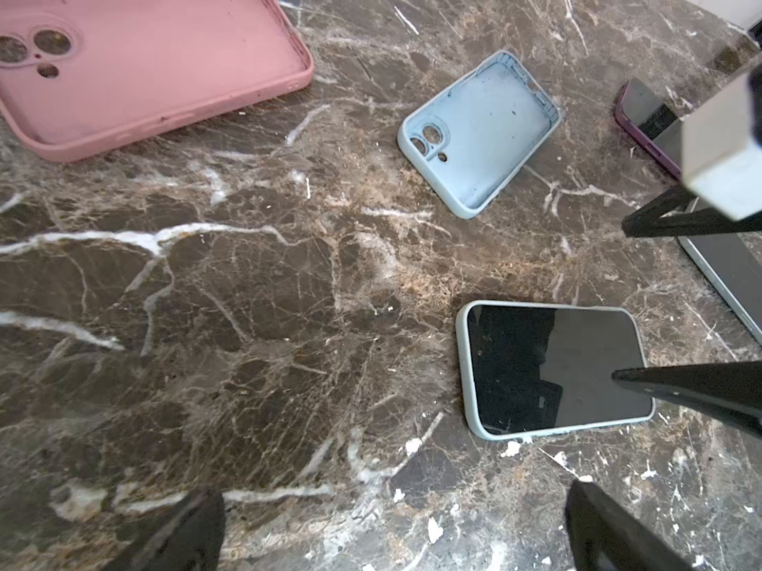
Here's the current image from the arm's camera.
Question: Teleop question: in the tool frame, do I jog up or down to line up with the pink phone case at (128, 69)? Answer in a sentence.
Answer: In the gripper's own frame, the vertical direction toward the pink phone case at (128, 69) is up.

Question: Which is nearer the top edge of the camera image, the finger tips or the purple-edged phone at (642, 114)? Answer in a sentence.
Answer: The purple-edged phone at (642, 114) is closer to the top edge than the finger tips.

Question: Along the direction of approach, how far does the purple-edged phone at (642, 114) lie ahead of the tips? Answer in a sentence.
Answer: In the pointing direction, the distance still to close between the jaws and the purple-edged phone at (642, 114) is 31.7 cm.

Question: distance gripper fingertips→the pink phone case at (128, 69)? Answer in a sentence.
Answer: Measured from the fingertips, the pink phone case at (128, 69) is 22.7 cm away.

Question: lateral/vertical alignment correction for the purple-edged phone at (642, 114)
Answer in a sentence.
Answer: For a straight-on approach to the purple-edged phone at (642, 114), shift the end effector 24.6 cm to the right and 9.6 cm up.

